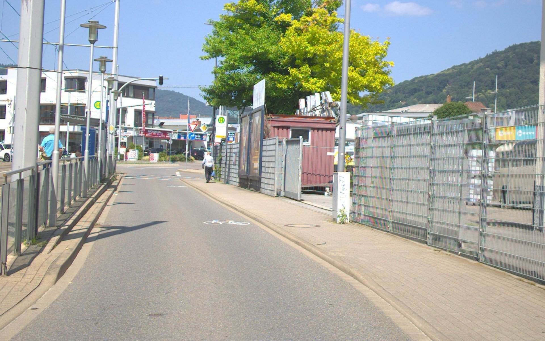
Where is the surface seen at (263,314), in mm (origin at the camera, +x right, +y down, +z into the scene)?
(-72, 1395, 9302)

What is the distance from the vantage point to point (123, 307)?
9474 millimetres

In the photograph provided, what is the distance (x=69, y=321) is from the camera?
28.2 feet

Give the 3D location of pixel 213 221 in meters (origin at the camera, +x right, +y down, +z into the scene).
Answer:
(-1.24, 1.18, 21.08)

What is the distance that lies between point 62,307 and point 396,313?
3.24 meters

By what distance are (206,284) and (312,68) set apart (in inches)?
1579

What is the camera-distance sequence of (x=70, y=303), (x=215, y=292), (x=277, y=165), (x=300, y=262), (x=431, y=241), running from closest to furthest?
(x=70, y=303), (x=215, y=292), (x=300, y=262), (x=431, y=241), (x=277, y=165)

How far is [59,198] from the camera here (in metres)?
15.3

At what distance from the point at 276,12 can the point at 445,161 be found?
39101 mm

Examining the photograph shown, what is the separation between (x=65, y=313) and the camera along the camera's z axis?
29.6 ft

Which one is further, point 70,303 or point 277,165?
point 277,165

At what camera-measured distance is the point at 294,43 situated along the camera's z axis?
166 ft

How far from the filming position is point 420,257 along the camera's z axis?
1420 cm

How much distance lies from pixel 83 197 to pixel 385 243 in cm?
888

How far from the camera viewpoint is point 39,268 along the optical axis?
11260 mm

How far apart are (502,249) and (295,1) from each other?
43.7m

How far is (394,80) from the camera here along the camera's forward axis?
2074 inches

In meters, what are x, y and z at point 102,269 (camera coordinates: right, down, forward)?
(-2.12, 1.27, 12.23)

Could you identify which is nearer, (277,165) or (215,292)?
(215,292)

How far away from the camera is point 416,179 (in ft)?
56.4

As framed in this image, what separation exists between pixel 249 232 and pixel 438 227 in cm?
421

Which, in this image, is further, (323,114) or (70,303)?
(323,114)

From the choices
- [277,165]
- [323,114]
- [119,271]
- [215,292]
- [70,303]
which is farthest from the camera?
[323,114]
